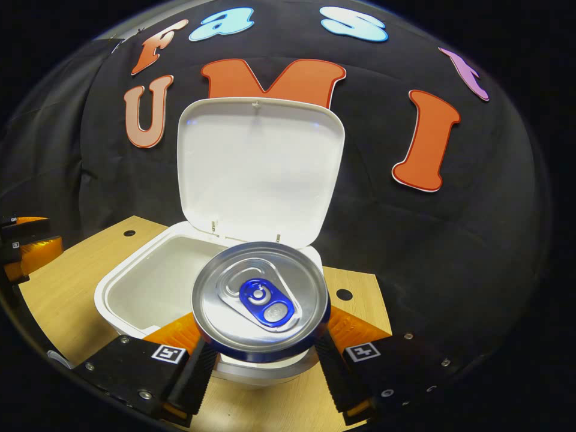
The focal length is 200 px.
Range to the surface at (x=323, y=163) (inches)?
7.6
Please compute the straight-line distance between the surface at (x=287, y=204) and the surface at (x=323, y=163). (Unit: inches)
2.7
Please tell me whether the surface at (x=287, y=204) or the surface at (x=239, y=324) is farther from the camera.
surface at (x=287, y=204)
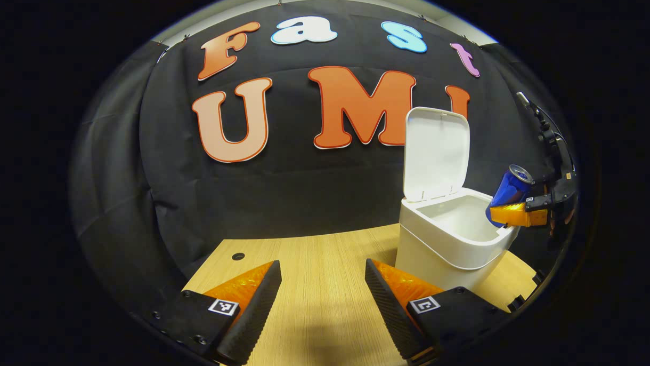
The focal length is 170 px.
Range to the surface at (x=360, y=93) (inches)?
19.0
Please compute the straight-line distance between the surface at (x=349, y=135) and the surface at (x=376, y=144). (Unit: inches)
4.1
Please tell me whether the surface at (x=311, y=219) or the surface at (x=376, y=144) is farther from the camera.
surface at (x=311, y=219)
